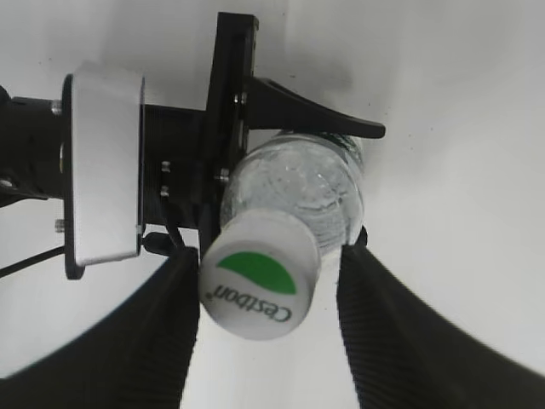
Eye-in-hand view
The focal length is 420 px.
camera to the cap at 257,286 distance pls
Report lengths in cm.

10.0 cm

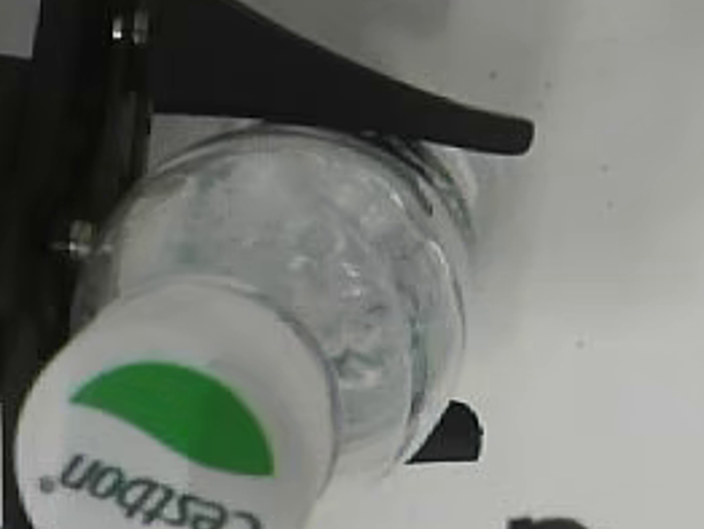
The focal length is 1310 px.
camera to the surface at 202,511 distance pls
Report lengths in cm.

12.1 cm

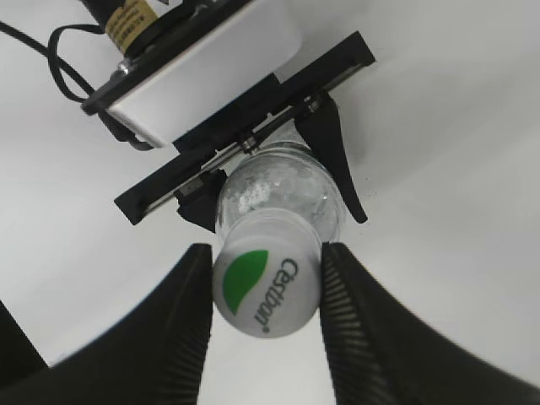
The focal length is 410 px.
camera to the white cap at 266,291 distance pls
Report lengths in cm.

10.4 cm

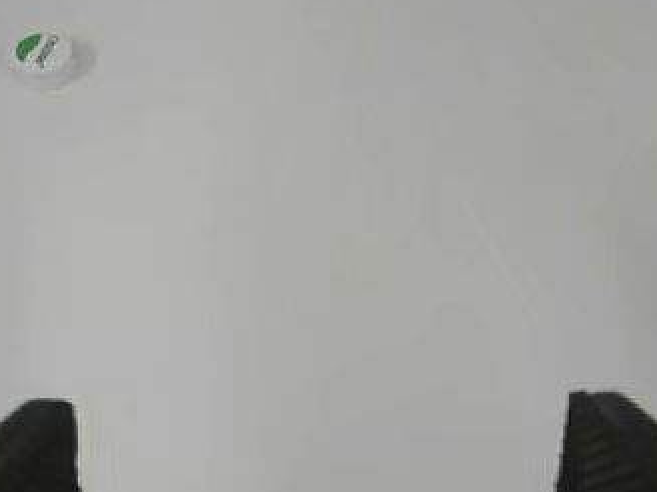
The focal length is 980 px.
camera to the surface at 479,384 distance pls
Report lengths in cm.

35.1 cm

